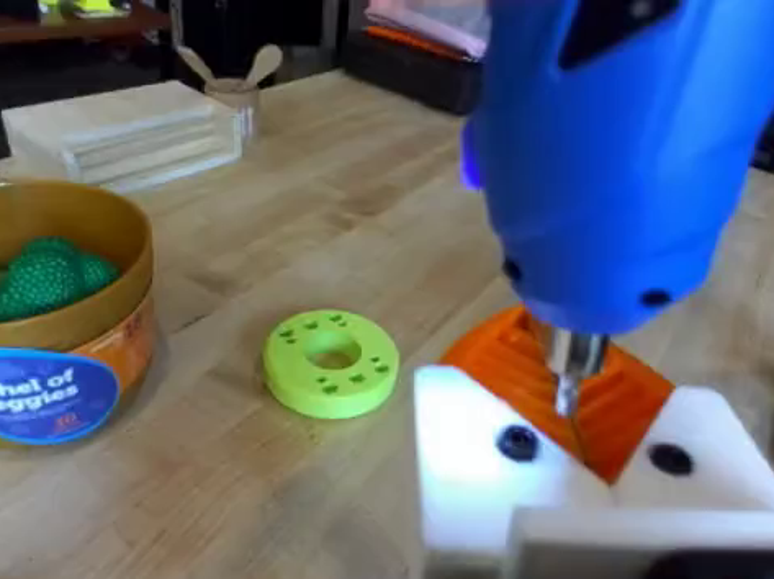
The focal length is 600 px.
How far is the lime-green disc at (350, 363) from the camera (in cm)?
38.1
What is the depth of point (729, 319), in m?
0.518
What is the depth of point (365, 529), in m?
0.311
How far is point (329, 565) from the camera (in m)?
0.293
